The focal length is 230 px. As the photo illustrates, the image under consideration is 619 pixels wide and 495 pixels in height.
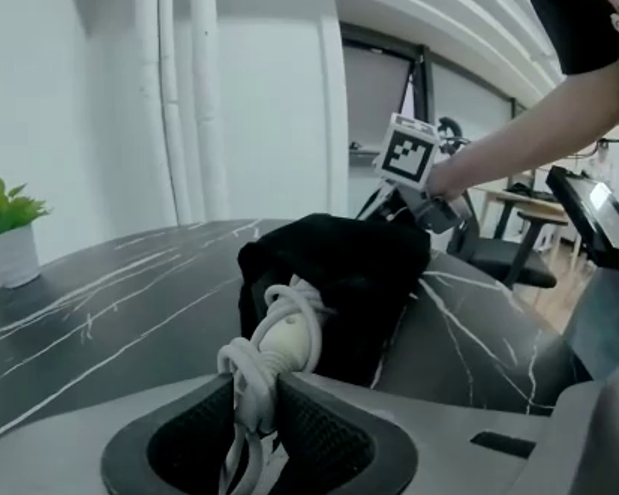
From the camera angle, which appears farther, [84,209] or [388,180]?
[84,209]

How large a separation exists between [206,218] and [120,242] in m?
0.348

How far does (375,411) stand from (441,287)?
22.2 cm

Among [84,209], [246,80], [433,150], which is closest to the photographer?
[433,150]

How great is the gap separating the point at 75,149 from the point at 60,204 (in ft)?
0.795

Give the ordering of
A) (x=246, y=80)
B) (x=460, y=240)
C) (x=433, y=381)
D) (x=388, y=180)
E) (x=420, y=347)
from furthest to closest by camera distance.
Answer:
(x=460, y=240)
(x=246, y=80)
(x=388, y=180)
(x=420, y=347)
(x=433, y=381)

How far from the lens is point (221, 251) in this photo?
34.6cm

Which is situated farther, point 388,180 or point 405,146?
point 388,180

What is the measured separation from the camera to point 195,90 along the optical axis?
587 millimetres

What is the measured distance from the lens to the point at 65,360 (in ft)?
0.331

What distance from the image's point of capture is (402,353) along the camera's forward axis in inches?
6.22

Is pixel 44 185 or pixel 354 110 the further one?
pixel 354 110

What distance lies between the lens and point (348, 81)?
1.355m

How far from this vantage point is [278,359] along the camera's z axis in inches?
4.02

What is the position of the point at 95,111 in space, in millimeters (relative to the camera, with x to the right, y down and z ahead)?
(-769, -554, 551)

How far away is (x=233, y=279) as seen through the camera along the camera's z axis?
0.842 ft

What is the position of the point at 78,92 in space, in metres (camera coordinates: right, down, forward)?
(-0.781, -0.606, 0.466)

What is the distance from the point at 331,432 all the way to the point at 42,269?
542mm

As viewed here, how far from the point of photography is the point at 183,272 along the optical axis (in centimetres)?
26.9

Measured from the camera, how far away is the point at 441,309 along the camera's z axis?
21.1cm

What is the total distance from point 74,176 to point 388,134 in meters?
0.867

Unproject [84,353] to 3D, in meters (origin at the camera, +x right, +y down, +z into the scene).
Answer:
(-0.178, 0.087, 0.114)

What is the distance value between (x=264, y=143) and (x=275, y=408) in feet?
3.230
